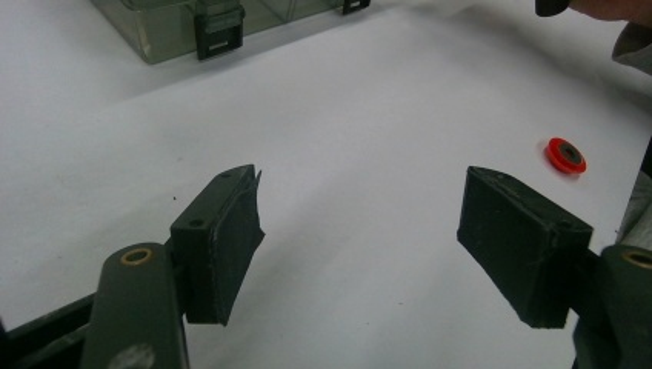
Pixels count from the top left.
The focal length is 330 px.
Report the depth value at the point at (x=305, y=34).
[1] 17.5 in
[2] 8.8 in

2

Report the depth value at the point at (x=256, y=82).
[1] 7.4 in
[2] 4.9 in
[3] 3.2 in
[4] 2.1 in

1

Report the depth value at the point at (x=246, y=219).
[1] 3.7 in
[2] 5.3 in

1

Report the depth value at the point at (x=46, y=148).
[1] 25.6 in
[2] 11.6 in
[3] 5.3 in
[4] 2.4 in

3

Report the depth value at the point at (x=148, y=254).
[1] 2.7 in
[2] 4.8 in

1

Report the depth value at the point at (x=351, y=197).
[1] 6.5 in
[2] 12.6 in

1

